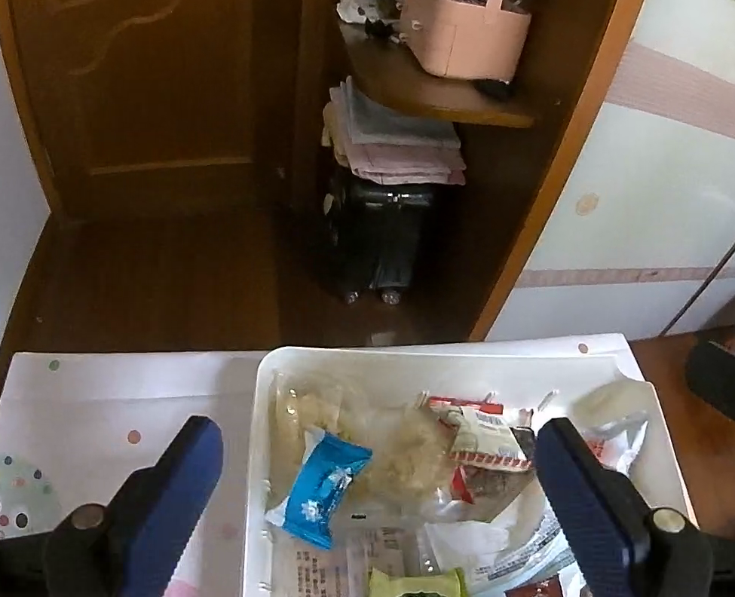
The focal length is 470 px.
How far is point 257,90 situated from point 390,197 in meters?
0.525

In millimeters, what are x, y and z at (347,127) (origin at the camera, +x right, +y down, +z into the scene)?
(-45, -386, 1001)

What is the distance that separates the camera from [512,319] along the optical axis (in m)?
1.097

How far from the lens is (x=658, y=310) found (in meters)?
1.226

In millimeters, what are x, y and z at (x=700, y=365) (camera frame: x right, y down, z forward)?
(115, 23, 129)

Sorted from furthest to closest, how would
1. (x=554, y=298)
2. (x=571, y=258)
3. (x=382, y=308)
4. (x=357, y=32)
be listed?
1. (x=382, y=308)
2. (x=554, y=298)
3. (x=571, y=258)
4. (x=357, y=32)

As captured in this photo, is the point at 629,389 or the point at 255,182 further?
the point at 255,182

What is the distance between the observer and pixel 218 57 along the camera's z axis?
3.533 feet

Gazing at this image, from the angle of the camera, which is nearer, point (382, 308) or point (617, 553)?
point (617, 553)

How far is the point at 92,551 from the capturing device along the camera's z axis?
0.200ft

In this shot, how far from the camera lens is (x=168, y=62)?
3.451ft

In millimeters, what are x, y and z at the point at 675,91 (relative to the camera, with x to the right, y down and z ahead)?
(536, -364, 622)

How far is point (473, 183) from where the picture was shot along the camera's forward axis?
98.7 centimetres

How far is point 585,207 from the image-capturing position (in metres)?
0.828

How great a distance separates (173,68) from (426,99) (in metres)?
0.785

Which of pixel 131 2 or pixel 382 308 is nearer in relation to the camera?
pixel 131 2

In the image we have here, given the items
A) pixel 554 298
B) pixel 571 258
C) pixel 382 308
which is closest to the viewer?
pixel 571 258

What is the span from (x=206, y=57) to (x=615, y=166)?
3.364 ft

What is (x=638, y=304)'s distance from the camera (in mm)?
1175

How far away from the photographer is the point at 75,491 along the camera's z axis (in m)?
0.304

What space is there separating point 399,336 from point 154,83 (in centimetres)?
99.2

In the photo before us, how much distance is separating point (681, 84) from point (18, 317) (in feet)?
5.446

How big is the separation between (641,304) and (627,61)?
80.7cm
